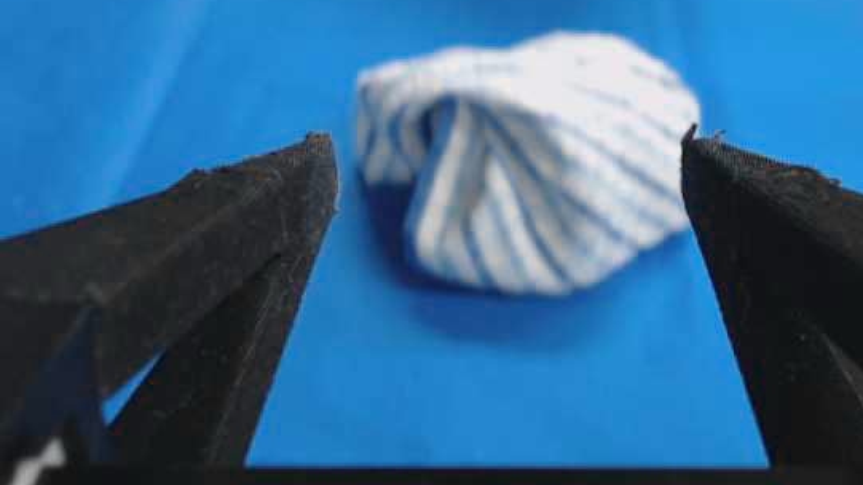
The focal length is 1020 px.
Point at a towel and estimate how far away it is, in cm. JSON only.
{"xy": [536, 149], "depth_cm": 40.9}
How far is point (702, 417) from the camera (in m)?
0.387
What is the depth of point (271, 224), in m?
0.136
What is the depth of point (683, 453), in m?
0.374
